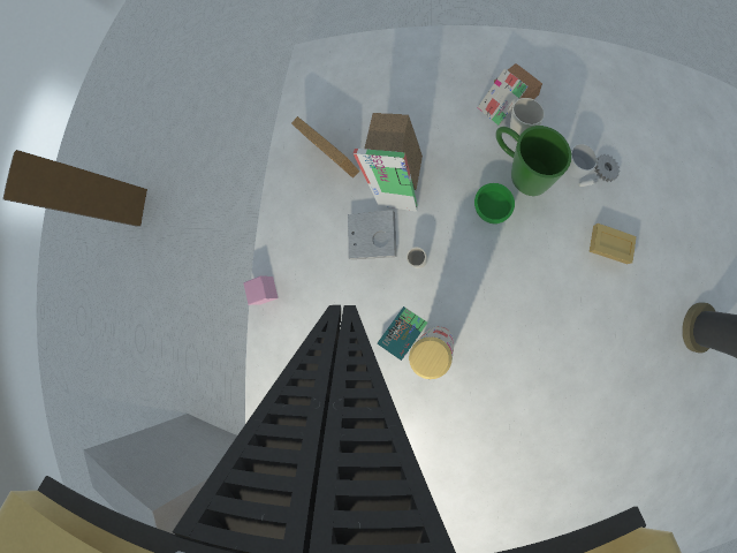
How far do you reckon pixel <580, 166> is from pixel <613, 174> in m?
0.06
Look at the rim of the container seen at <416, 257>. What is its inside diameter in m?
0.03
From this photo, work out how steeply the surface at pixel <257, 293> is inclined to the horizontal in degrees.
1
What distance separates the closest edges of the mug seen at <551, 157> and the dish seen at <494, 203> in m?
0.02
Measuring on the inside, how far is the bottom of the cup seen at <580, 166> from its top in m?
0.04
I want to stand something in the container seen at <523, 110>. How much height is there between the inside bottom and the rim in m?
0.07
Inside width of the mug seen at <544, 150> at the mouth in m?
0.07
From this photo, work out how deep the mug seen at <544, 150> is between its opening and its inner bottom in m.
0.10
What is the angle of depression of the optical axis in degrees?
73
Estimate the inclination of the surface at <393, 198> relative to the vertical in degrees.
11
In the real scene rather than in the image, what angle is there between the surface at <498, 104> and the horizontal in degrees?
39
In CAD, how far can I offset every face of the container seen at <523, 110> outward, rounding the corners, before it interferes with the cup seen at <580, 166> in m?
0.06
